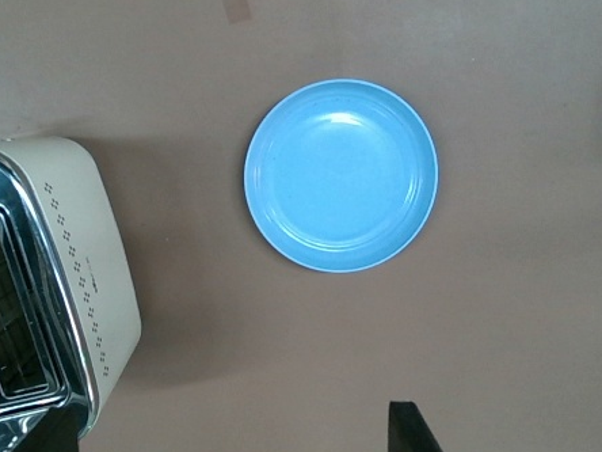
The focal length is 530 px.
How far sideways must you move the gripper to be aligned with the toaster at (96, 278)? Left 140 millimeters.
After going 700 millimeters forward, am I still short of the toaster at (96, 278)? No.
